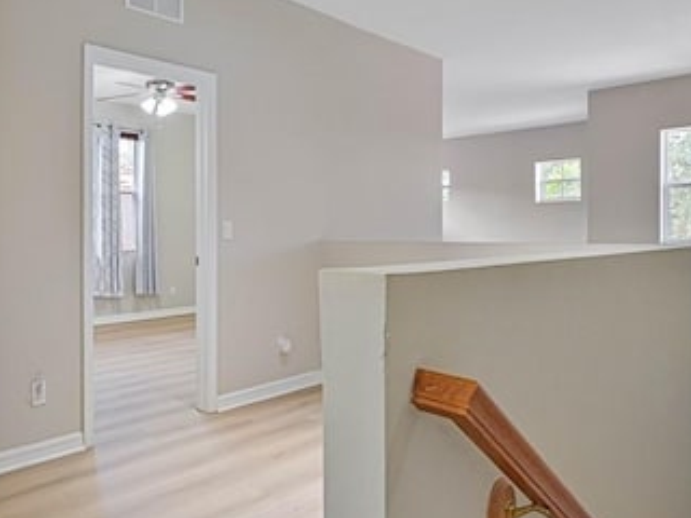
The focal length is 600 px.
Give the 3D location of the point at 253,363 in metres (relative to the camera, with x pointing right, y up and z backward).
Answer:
(-0.64, -0.70, -3.95)

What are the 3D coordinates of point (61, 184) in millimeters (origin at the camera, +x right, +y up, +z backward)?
(-1432, 376, -2771)

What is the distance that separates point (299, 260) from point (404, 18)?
205 cm

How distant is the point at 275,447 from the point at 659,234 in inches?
220

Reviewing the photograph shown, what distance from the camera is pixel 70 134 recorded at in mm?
2807

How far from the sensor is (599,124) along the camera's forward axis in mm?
7612

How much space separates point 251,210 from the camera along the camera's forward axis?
3897 mm

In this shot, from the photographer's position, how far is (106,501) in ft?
7.73

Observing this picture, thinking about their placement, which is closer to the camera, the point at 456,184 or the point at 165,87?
the point at 165,87

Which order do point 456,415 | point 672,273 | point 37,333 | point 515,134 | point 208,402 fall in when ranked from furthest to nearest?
1. point 515,134
2. point 208,402
3. point 37,333
4. point 672,273
5. point 456,415

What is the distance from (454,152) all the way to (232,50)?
291 inches

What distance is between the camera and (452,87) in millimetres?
7137

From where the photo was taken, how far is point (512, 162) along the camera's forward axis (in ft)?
32.9

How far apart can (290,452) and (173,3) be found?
103 inches

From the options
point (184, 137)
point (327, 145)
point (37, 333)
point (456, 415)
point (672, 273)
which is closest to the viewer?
point (456, 415)

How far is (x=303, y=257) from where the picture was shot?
4.35m

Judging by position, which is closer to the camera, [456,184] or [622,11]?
[622,11]

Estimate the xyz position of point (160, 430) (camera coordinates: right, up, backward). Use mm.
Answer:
(-1063, -980, -3276)

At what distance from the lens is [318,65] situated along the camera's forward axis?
14.7 ft

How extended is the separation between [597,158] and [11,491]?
23.3 feet

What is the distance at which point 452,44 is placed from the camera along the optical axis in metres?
5.48

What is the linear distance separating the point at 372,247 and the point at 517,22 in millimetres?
2267

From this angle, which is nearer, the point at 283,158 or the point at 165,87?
the point at 283,158
